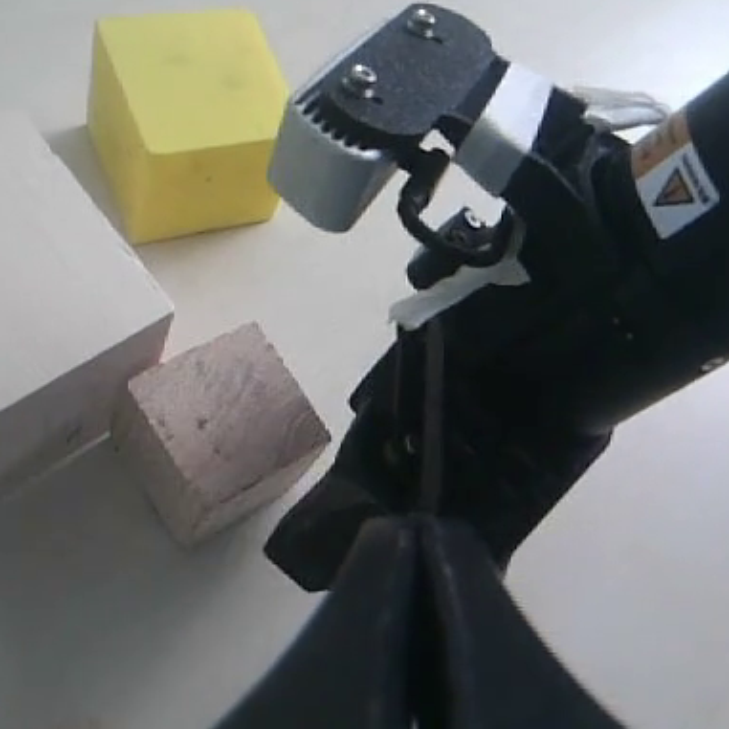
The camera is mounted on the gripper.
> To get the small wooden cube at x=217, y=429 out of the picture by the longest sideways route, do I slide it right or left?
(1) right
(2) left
1
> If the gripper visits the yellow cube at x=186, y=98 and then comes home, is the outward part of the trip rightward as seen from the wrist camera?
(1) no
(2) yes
1
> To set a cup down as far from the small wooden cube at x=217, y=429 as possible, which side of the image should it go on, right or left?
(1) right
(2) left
1
